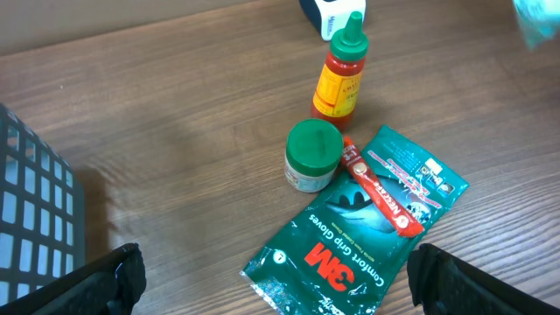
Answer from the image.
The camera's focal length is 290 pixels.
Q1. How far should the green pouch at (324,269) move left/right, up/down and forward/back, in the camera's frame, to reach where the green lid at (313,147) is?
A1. 0.5 inches to the left / 5.6 inches up / 0.1 inches back

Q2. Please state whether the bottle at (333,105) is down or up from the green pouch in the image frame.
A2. up

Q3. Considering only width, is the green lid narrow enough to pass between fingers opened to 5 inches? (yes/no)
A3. yes

